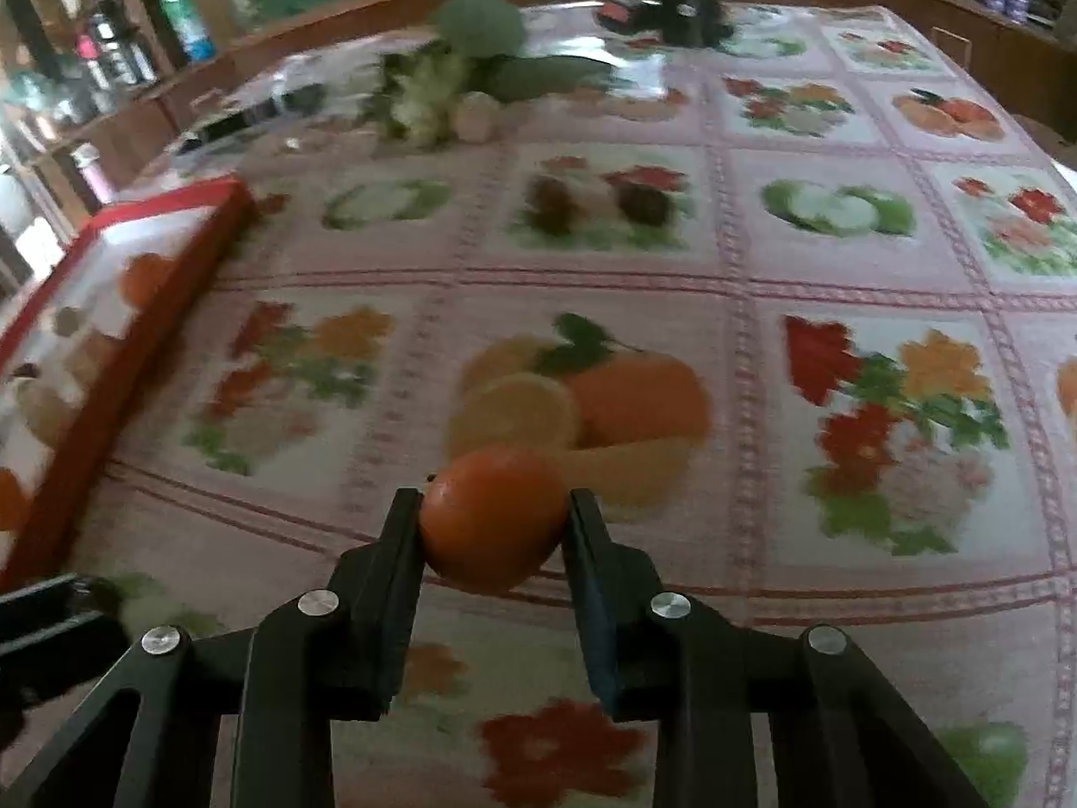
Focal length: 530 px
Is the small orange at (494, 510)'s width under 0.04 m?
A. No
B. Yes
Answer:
B
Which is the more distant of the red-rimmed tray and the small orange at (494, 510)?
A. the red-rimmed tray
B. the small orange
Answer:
A
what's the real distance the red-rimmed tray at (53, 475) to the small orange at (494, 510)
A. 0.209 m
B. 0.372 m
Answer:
A
